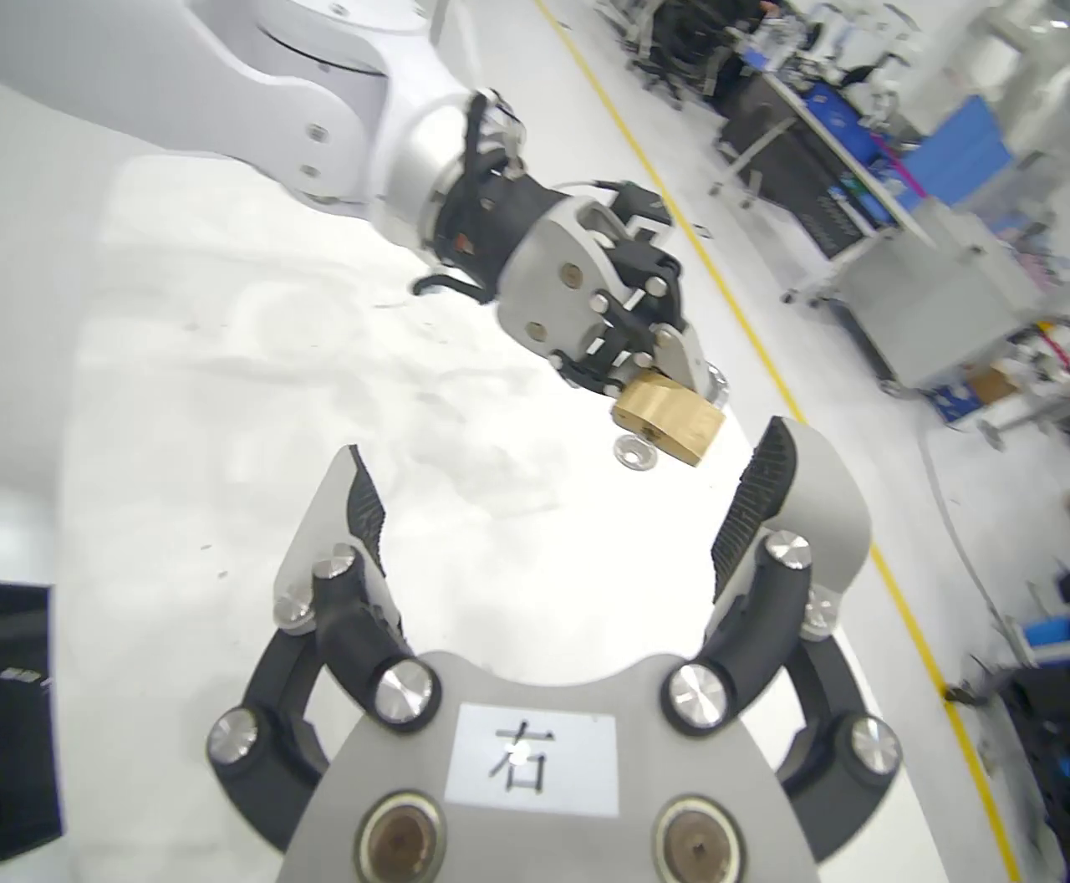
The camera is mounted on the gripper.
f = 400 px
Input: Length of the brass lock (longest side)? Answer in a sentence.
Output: The estimated length of the brass lock is 4.6 centimeters.
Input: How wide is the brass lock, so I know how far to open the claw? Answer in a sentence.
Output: The true width of the brass lock is 3.0 centimeters.
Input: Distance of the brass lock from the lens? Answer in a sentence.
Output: The camera sees the brass lock at a depth of 18.0 centimeters.
